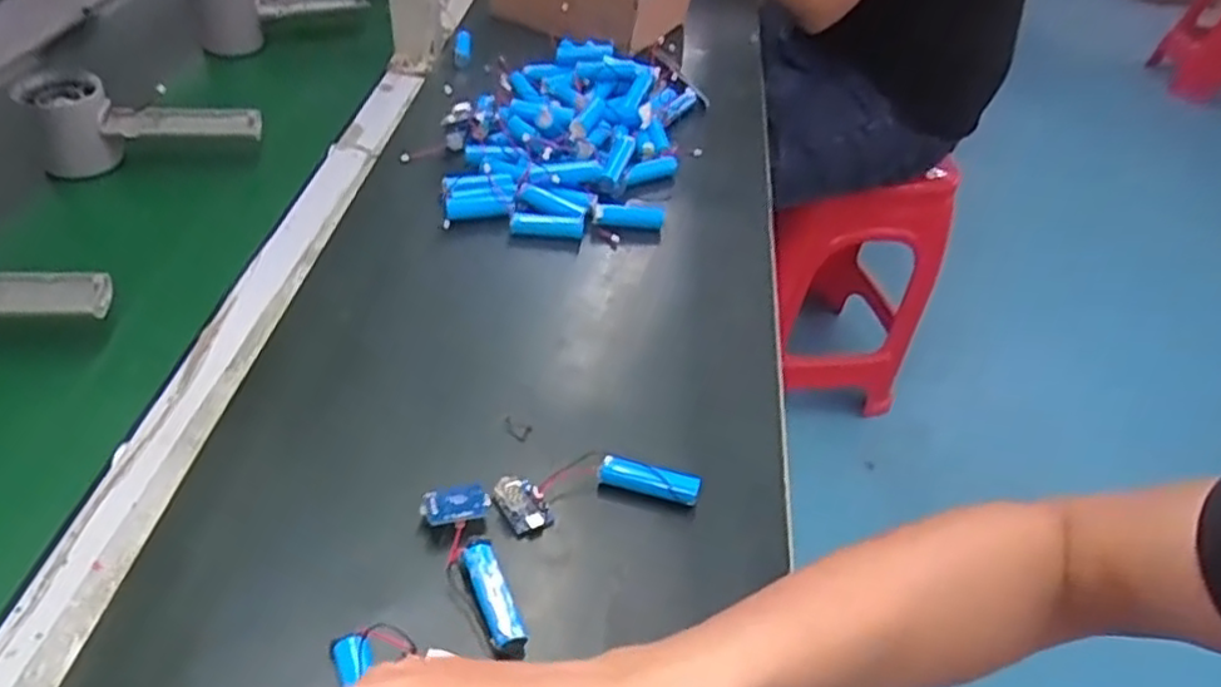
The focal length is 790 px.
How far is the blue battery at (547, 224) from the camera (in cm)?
55.9
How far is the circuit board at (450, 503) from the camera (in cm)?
38.2
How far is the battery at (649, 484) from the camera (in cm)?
41.0
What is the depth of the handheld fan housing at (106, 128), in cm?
57.6
